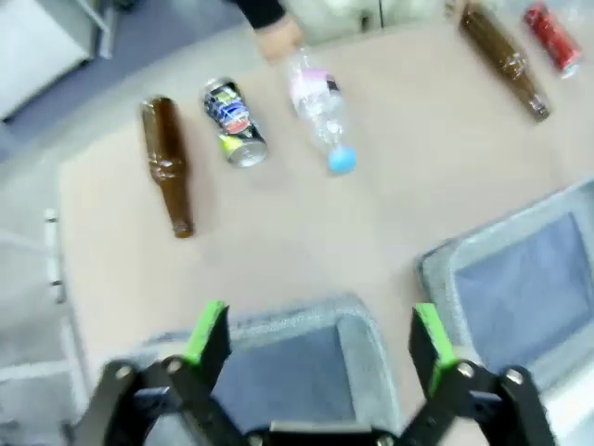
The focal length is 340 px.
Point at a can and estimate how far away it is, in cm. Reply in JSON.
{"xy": [239, 137], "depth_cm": 39.1}
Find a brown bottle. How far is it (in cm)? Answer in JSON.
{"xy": [168, 167], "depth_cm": 39.5}
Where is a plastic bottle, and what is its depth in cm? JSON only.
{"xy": [316, 97], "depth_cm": 38.4}
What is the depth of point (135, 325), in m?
0.410
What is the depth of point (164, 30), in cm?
160.3
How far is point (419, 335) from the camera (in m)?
0.124
